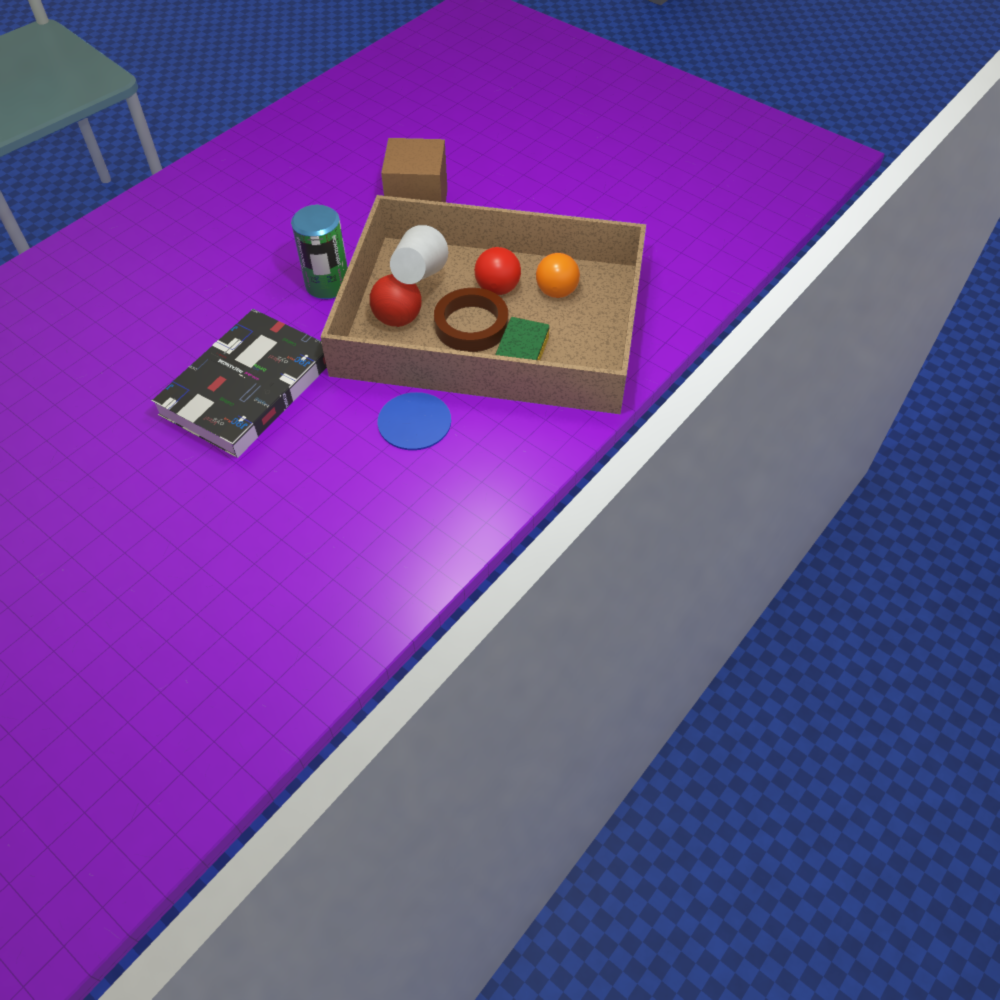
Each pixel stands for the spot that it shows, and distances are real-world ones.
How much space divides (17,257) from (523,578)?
3.943 ft

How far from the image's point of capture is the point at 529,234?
4.605ft

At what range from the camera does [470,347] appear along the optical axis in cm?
130.6

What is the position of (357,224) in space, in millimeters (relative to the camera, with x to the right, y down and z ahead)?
(-223, -432, 1479)

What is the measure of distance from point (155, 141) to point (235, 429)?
2025 mm

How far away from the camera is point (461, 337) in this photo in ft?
4.255

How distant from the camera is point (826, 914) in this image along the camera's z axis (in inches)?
61.67

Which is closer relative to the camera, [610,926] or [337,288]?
[337,288]

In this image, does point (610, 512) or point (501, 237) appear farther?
point (501, 237)

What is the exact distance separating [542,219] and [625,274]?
148mm

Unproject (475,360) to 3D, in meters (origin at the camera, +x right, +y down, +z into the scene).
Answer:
(-0.032, -0.180, 1.216)

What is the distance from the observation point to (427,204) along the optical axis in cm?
139.2

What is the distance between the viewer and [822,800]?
5.500ft

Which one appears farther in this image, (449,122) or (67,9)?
(67,9)

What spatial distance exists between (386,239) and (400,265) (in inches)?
8.35

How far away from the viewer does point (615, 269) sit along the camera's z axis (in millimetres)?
1412

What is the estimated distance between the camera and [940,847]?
162.9cm
